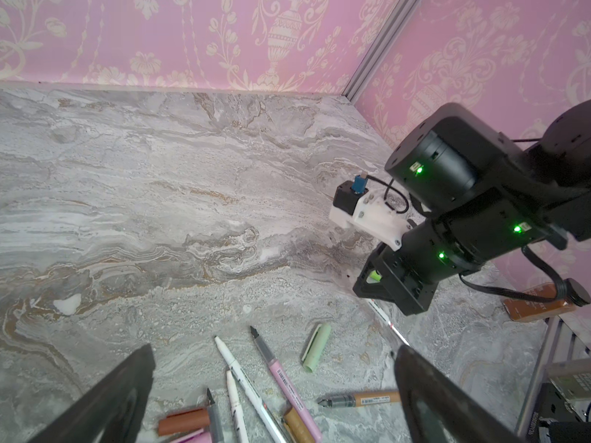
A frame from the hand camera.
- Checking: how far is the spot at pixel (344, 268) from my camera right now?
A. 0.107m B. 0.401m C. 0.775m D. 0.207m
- B.
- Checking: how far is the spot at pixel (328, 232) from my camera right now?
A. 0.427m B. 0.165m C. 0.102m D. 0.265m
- A.
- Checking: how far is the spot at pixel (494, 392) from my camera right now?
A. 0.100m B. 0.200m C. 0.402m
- C.
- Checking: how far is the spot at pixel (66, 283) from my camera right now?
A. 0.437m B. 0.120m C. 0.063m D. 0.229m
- D.
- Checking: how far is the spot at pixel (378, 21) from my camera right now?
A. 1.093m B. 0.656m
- B.
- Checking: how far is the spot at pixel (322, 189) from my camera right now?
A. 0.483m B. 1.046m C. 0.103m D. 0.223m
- A.
